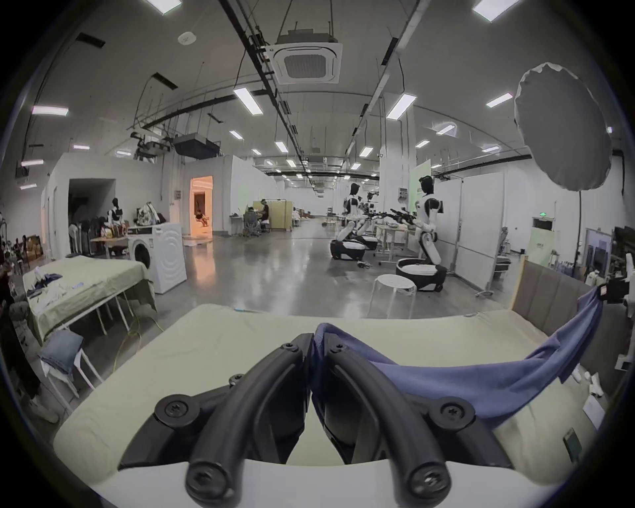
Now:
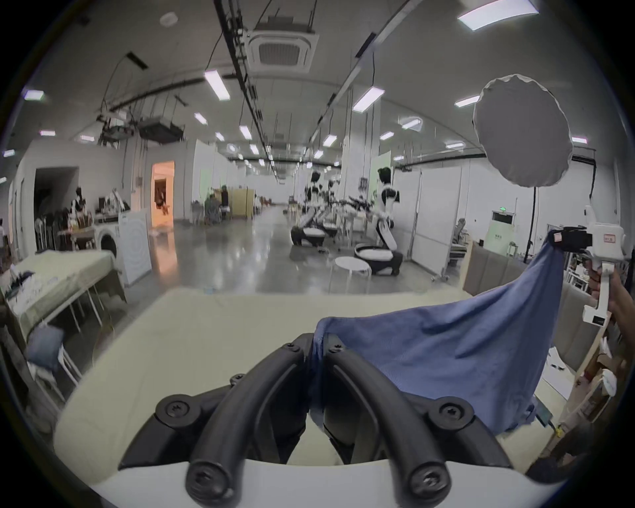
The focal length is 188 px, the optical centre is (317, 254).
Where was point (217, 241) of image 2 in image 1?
[256, 253]
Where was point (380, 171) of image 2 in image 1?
[422, 180]
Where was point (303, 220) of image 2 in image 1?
[342, 233]
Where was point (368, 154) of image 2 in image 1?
[406, 164]
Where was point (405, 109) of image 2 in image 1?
[438, 114]
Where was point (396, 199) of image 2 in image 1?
[439, 210]
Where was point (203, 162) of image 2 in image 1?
[240, 176]
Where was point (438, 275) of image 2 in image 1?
[482, 290]
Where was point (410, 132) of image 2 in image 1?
[445, 138]
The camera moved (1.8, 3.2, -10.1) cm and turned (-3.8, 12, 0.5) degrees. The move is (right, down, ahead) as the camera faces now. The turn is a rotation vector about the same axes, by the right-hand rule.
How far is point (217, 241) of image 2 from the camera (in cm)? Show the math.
In image 1: (256, 253)
Lens distortion: too large to triangulate
Depth ~ 396.1 cm
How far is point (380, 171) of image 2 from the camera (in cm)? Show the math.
In image 1: (422, 180)
Lens distortion: too large to triangulate
Depth ~ 246.7 cm
